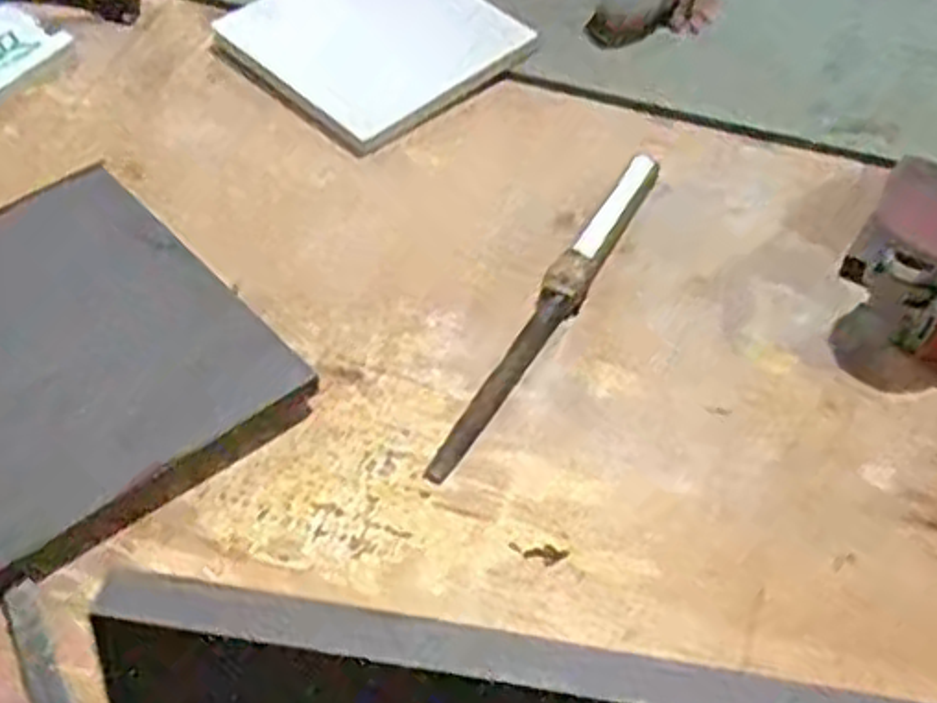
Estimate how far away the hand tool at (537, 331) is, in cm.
87.4
